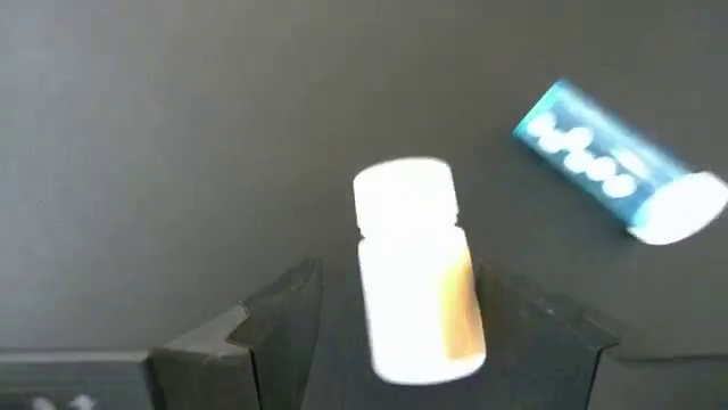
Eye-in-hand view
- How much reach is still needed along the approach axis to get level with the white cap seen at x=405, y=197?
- Approximately 0.3 inches.
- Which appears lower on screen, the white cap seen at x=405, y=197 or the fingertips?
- The fingertips.
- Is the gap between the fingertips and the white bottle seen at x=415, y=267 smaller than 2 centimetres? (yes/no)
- yes
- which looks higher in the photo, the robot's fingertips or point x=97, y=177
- Point x=97, y=177.
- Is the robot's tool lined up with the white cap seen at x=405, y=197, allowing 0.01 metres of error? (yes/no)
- no
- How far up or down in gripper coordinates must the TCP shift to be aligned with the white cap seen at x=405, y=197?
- 0.8 inches up.
